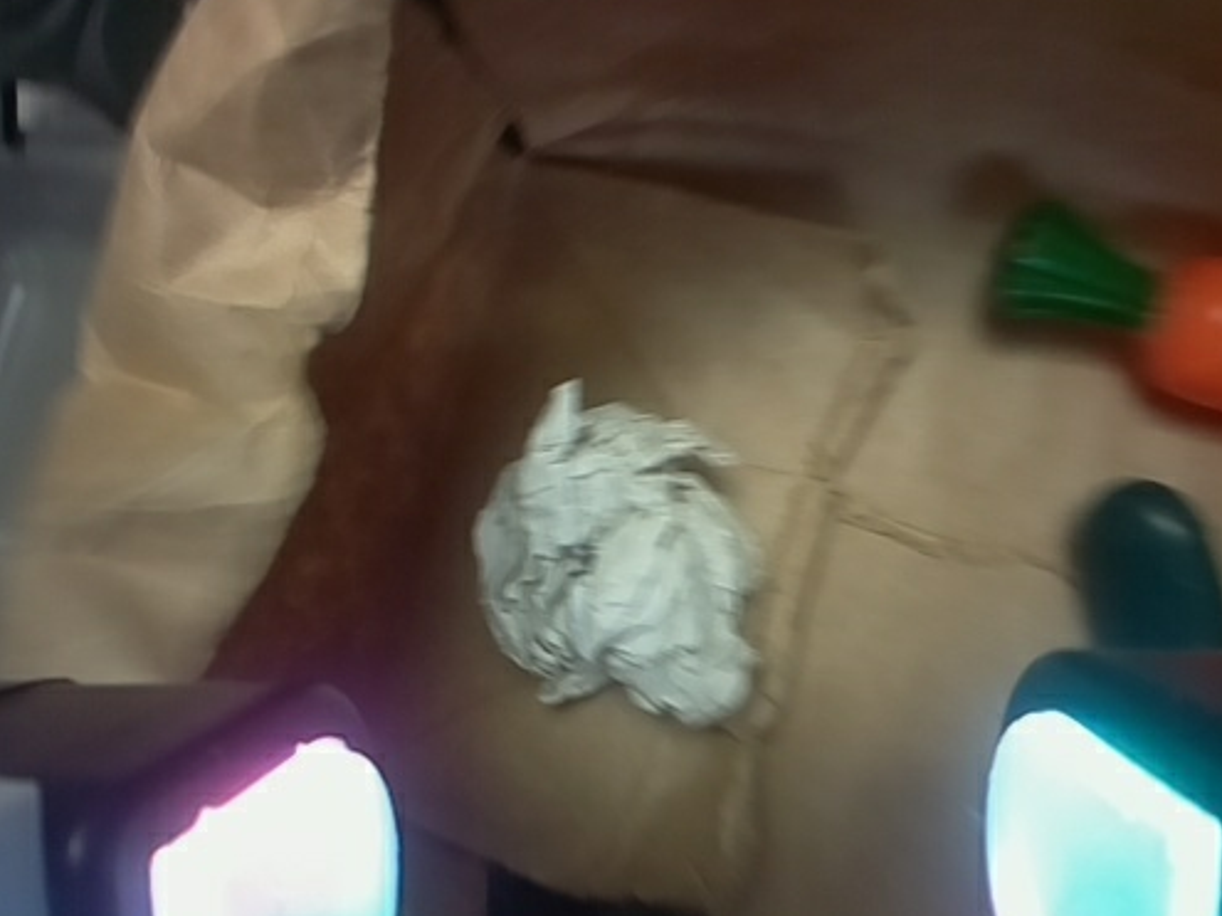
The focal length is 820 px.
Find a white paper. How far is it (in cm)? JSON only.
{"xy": [615, 564], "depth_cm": 14.0}
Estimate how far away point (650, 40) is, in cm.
15.1
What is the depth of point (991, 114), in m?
0.157
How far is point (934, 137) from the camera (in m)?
0.164
